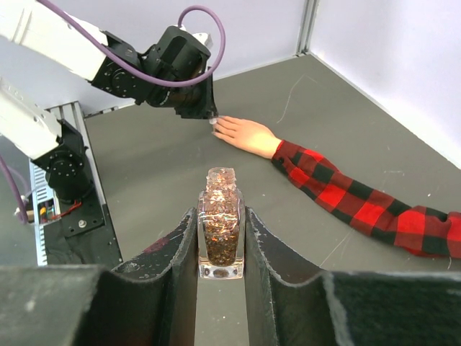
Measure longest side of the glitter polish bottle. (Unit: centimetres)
5.0 cm
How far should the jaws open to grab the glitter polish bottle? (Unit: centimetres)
1.9 cm
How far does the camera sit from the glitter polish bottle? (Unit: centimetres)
11.9 cm
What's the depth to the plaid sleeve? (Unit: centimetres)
44.9 cm
